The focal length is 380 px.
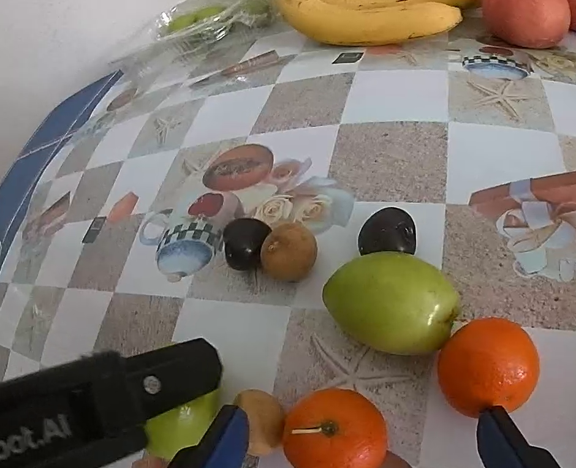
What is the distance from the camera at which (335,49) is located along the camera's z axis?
0.987ft

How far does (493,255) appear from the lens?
15.0 cm

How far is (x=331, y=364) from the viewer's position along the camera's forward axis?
150mm

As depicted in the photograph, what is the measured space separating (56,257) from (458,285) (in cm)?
31.4

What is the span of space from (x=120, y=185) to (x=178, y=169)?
0.066 m

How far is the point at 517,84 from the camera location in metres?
0.207

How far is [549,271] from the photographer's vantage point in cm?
13.5

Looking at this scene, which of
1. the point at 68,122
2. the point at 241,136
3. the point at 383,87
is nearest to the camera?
the point at 383,87

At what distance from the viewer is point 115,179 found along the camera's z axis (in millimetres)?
309

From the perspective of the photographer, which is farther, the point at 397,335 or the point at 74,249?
the point at 74,249

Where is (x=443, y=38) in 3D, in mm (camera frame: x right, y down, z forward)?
(119, -173, 269)

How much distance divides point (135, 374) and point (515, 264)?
0.154 metres

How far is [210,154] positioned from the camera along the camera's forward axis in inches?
10.56

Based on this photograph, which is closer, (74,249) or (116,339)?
(116,339)

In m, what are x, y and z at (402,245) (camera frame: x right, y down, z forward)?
(0.047, 0.004, 0.150)

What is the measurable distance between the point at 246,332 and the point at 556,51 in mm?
308

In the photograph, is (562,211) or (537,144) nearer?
(562,211)

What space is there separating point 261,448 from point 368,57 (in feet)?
0.910

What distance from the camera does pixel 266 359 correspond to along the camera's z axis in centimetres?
16.3

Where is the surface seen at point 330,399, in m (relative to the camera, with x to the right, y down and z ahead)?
(0.013, 0.056, 0.118)

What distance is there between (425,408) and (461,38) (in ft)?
0.947

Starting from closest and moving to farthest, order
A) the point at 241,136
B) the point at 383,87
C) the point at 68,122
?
the point at 383,87 < the point at 241,136 < the point at 68,122

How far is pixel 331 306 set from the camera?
0.141 m
